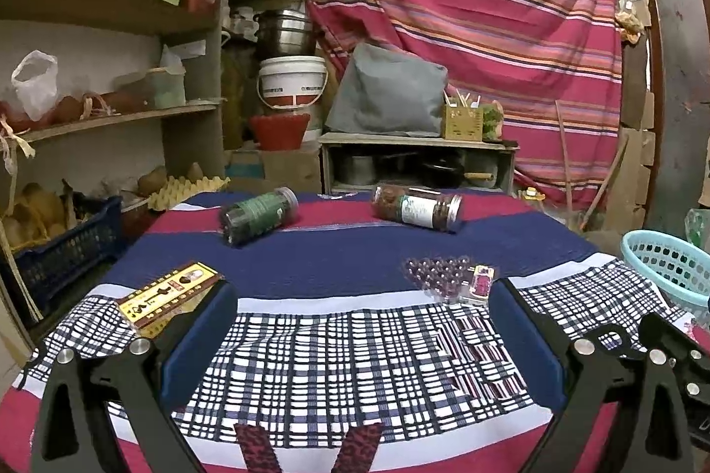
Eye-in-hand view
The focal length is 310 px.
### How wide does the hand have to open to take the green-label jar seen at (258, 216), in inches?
Around 2.4 inches, I'd say.

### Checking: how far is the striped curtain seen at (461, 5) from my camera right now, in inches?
Estimated at 48.7 inches.

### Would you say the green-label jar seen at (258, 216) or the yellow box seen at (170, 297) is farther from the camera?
The green-label jar.

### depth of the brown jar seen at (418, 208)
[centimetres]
I'd say 46.8 centimetres.

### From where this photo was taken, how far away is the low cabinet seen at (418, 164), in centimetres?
Roughly 123.6 centimetres.

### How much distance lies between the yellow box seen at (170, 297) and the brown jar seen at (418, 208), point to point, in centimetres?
36.3 centimetres or so.

